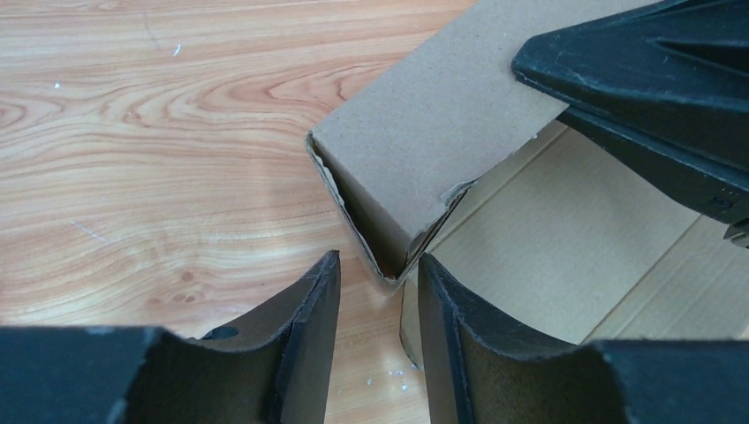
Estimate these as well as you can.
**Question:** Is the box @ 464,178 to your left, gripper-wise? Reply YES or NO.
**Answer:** NO.

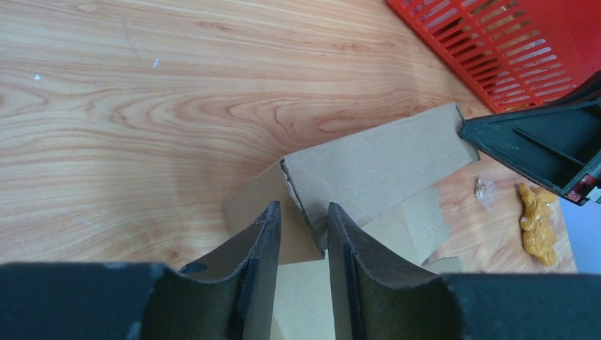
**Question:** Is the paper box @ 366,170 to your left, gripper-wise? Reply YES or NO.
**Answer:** NO.

